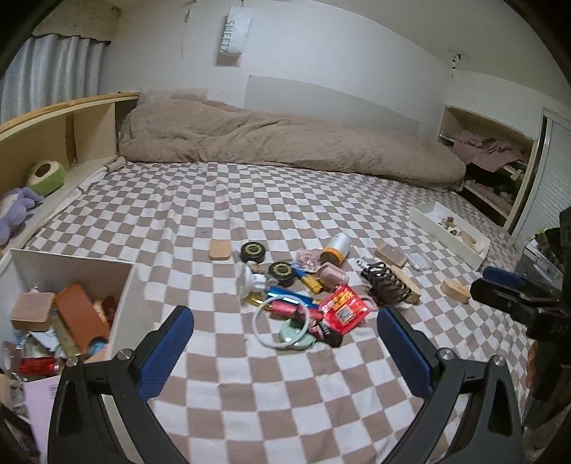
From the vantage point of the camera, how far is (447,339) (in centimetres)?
28.9

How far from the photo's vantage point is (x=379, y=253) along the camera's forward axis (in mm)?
475

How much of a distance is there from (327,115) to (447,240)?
36.35 inches

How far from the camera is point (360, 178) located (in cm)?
93.0

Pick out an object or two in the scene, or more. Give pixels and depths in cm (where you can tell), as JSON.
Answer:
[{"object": "beige duvet", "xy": [268, 139], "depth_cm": 85.2}, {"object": "white ring", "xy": [282, 321]}, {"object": "white tray", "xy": [446, 232], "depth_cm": 55.3}, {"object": "wooden shelf", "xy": [54, 143]}, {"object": "white box", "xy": [123, 286]}, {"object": "red packet", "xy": [343, 309], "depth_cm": 32.1}]

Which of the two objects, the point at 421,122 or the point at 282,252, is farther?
the point at 421,122

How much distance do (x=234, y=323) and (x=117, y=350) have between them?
0.600 feet

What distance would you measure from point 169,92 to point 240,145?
0.477 meters

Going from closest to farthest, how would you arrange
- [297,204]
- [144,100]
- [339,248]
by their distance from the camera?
[339,248]
[297,204]
[144,100]

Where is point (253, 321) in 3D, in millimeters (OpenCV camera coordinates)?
(-43, 109, 300)

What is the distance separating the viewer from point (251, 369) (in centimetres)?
24.0

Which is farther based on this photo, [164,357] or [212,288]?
[212,288]

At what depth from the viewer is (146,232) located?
16.09 inches

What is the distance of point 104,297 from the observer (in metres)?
0.204

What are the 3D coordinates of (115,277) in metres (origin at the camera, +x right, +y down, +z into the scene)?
(-0.193, 0.036, 0.195)

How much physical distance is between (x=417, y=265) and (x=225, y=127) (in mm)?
860

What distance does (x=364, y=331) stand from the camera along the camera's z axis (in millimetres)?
305

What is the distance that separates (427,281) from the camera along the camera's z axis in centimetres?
42.5
